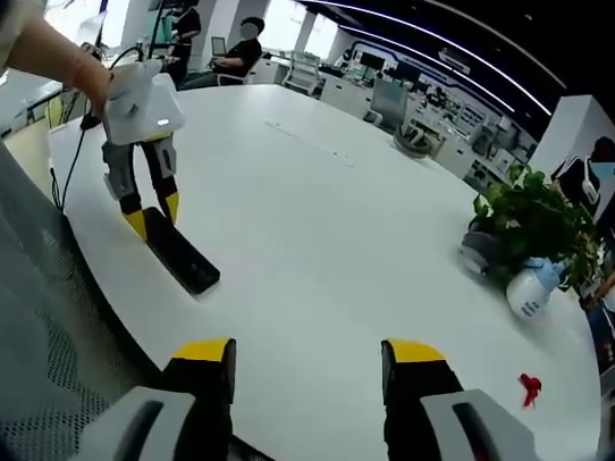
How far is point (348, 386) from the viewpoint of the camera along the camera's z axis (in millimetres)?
206

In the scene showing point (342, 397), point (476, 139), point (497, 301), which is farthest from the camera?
point (476, 139)

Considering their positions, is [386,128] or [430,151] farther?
[386,128]

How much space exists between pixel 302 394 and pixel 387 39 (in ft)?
21.371

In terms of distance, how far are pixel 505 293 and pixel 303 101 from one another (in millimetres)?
1086

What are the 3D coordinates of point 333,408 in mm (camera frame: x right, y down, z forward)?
(24, 173, 185)

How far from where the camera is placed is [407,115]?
7.941 ft

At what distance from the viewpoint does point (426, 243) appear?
1.432 feet

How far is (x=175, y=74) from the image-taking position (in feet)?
5.704

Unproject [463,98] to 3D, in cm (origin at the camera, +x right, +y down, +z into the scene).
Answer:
(356.7, -304.5, 399.5)

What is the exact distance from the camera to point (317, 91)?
266.4cm

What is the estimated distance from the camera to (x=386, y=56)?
438.9 centimetres

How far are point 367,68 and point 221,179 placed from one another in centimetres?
558.2

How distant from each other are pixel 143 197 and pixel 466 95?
20.171 feet

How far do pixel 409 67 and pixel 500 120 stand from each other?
251.3 cm

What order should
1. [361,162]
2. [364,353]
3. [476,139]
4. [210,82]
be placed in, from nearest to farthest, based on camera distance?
[364,353]
[361,162]
[210,82]
[476,139]

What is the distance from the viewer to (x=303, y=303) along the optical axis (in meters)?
0.267

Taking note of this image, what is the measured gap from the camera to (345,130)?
32.51 inches

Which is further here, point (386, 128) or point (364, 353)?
point (386, 128)

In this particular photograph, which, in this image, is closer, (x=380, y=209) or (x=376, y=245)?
(x=376, y=245)

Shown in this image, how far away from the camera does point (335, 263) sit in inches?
12.89

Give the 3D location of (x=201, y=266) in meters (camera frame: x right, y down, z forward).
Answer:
(-0.119, 0.040, 0.248)

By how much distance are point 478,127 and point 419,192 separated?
292.9cm
